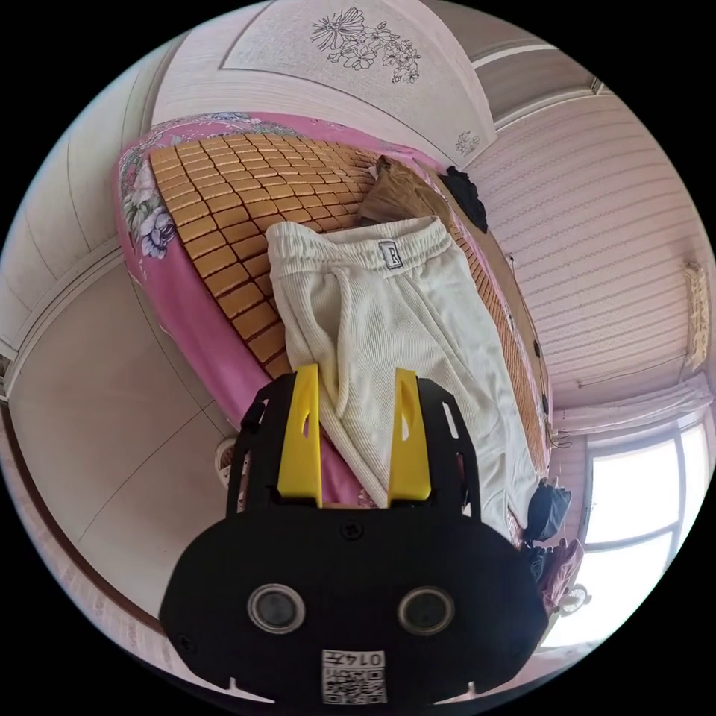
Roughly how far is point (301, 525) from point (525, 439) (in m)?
0.89

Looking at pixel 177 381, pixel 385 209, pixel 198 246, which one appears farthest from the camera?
pixel 177 381

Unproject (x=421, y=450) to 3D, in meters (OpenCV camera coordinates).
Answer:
(0.023, 0.032, 0.073)

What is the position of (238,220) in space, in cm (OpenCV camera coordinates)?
(-13.2, -15.7, 17.1)

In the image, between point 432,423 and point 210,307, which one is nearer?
point 432,423

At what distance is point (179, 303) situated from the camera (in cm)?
14.4

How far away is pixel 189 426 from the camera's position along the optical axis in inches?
19.06

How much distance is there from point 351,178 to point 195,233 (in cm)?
31.7

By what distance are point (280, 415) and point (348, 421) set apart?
93mm

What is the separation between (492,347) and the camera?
0.45m

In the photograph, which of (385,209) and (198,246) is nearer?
(198,246)

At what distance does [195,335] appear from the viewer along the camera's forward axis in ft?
0.49

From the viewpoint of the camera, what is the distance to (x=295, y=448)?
0.07m

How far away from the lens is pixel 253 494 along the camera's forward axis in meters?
0.06

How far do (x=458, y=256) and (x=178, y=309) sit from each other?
406 mm

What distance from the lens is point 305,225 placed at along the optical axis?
22.2cm

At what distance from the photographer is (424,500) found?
59mm

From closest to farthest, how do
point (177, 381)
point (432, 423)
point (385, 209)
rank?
point (432, 423)
point (385, 209)
point (177, 381)

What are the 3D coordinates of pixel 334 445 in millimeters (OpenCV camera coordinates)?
(-25, 76, 191)

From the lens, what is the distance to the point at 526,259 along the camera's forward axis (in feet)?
4.23

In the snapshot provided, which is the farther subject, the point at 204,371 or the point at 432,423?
the point at 204,371

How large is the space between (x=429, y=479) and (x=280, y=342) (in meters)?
0.16

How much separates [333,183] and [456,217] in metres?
0.72
